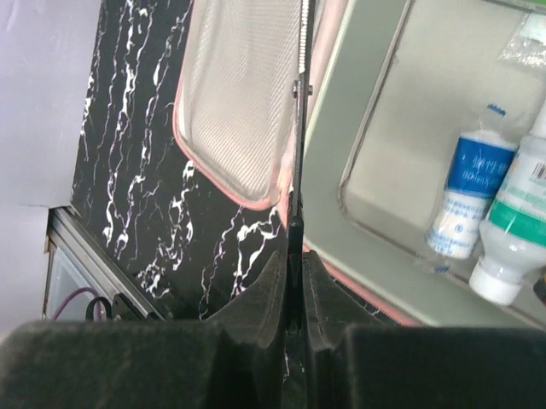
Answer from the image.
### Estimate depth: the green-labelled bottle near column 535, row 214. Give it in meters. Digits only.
0.193

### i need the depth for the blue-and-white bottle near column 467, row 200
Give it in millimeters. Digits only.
224

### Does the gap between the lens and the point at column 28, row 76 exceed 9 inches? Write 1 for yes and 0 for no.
1

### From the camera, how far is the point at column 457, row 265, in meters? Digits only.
0.246

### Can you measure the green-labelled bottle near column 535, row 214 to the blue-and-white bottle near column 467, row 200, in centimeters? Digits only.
3.9

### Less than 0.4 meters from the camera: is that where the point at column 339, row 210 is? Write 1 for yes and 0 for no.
1

